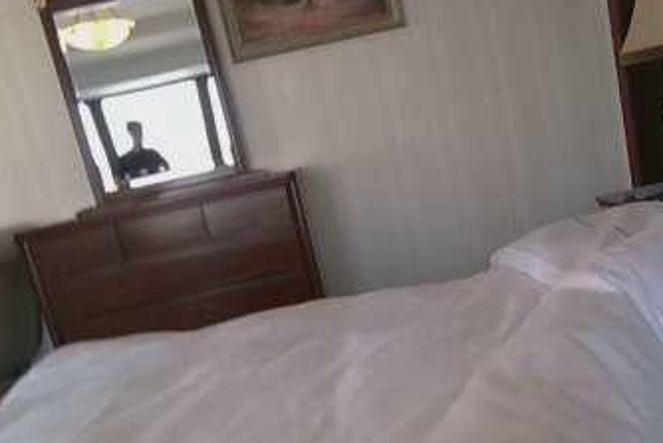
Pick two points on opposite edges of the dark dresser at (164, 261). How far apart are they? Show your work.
Real span ≈ 111.9 cm
Endpoints: (38, 293), (306, 226)
Span in pixels = √((306 - 38)² + (293 - 226)²) = 276 px
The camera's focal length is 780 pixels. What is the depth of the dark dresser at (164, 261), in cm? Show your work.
Depth = focal length × real span / span in pixels = 780 × 111.9 / 276 = 316.2 cm
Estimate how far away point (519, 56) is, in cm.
357.4
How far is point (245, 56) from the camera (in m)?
3.460
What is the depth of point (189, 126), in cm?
348.5
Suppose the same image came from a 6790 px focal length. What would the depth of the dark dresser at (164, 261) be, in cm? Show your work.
Depth = focal length × real span / span in pixels = 6790 × 111.9 / 276 = 2752.9 cm
